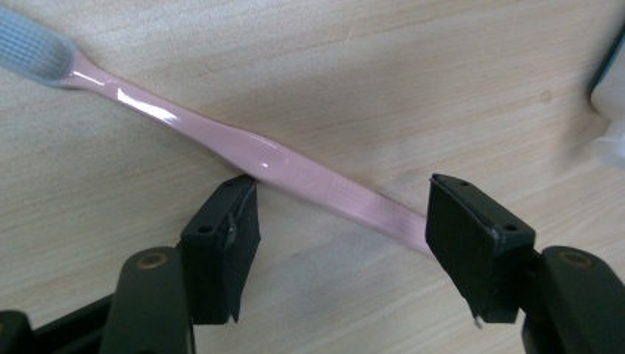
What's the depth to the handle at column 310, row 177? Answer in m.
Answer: It's 0.107m away.
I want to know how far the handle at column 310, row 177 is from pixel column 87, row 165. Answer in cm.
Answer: I'd say 6.4cm.
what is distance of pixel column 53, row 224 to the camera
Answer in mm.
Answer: The depth is 88mm.
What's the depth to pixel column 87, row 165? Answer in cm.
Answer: It's roughly 8.7cm from the lens.
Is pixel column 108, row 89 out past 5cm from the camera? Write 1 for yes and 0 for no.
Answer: 1
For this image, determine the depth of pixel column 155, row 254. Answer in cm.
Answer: Roughly 6.6cm from the viewpoint.
